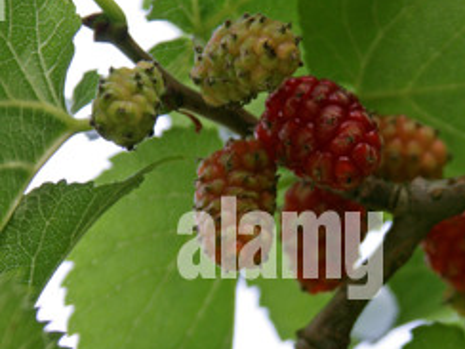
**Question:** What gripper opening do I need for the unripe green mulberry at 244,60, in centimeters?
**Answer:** 1.3

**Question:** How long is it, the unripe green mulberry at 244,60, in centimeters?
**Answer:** 1.9

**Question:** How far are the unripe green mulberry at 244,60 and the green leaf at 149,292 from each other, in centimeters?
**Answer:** 7.9

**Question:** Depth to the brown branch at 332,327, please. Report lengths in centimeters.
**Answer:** 35.5

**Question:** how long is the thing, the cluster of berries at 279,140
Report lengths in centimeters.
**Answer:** 5.9

